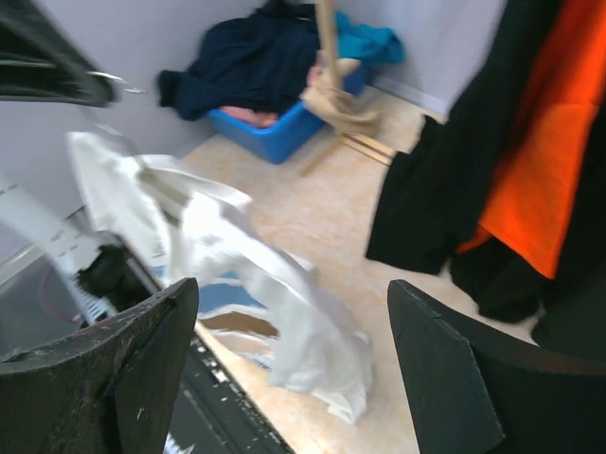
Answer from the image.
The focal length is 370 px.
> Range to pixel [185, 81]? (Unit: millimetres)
I'd estimate 819 millimetres.
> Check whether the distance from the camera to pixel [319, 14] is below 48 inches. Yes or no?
yes
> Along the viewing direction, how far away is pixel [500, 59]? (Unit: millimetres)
I'd estimate 273 millimetres.
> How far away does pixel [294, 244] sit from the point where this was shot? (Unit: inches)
That's 28.5 inches.
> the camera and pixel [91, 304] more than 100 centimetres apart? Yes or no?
no
